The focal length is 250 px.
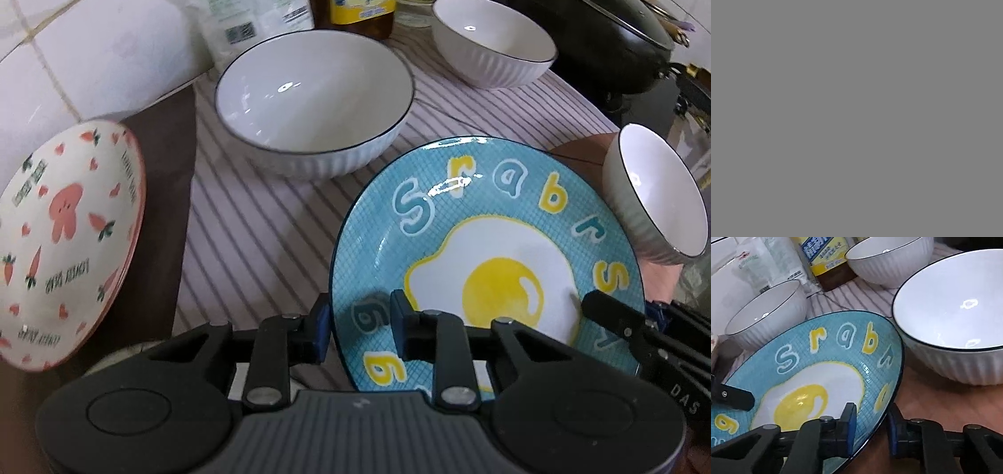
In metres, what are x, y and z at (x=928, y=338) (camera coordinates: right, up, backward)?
(0.050, 0.012, -0.175)

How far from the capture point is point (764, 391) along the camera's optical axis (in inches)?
9.92

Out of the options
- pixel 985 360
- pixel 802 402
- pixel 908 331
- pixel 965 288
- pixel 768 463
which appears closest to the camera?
pixel 768 463

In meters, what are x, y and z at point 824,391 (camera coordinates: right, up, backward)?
(-0.027, -0.030, -0.211)

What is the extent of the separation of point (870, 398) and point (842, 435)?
0.081 meters

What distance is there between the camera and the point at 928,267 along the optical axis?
190 millimetres

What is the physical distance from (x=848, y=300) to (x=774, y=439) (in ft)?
0.977

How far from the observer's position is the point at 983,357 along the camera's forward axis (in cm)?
11.1

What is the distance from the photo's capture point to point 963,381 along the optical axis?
0.144 metres

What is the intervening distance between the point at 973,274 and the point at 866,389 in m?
0.124

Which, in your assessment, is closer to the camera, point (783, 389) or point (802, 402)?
point (802, 402)

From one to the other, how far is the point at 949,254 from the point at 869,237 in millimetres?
122

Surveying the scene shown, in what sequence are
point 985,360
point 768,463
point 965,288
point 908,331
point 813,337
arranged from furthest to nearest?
1. point 813,337
2. point 965,288
3. point 908,331
4. point 985,360
5. point 768,463

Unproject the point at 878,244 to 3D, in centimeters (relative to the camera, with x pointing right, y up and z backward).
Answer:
(3.0, 16.3, -35.4)

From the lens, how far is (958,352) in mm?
116

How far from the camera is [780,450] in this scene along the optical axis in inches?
3.45

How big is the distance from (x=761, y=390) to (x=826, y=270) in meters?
0.232

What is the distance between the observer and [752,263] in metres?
0.397

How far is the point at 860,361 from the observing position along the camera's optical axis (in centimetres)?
20.6

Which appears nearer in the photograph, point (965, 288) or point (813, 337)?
point (965, 288)

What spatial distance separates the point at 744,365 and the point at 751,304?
137 millimetres

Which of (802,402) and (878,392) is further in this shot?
(802,402)

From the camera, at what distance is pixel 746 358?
0.367 meters
